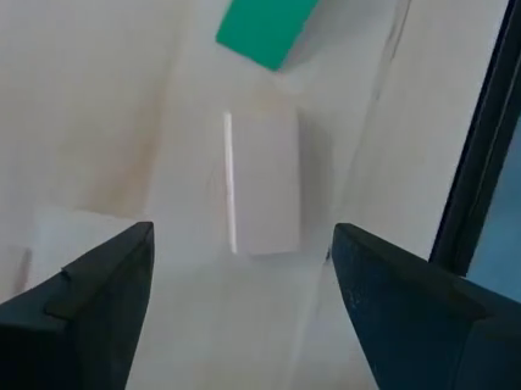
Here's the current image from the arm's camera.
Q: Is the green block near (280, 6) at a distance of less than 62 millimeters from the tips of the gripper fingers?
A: no
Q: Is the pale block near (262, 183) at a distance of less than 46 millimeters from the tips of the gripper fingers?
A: no
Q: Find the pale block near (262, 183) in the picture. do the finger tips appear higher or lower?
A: lower
